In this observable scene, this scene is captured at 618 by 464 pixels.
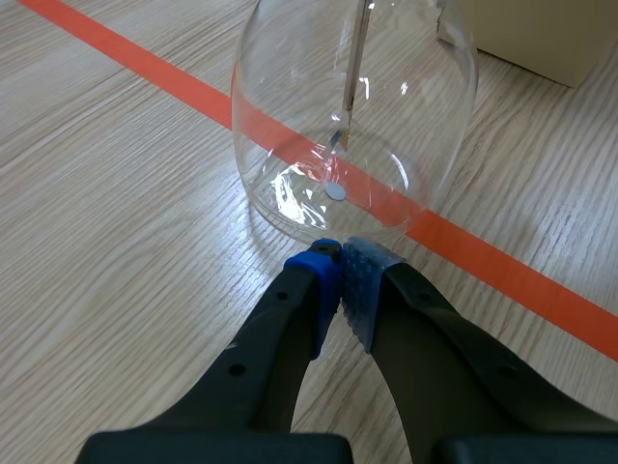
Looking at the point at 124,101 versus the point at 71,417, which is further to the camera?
the point at 124,101

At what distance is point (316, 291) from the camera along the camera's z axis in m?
0.127

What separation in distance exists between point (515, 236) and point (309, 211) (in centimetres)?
10.3

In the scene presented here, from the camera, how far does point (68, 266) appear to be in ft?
0.546

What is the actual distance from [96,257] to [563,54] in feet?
0.935

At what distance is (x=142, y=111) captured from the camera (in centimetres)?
21.7

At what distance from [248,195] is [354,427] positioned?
0.380 ft

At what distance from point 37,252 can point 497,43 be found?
0.290 metres

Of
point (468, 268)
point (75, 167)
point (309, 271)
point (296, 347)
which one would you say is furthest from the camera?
point (75, 167)

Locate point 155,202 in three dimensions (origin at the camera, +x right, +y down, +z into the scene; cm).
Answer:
(-7.6, -1.8, 18.5)

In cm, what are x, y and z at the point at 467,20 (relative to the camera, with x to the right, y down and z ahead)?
(10.3, -14.5, 24.8)

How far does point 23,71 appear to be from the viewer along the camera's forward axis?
0.233 m

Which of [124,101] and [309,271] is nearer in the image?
[309,271]

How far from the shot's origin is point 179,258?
0.558ft

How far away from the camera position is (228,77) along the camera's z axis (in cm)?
23.4

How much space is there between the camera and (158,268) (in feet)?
0.549

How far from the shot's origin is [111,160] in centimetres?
19.8
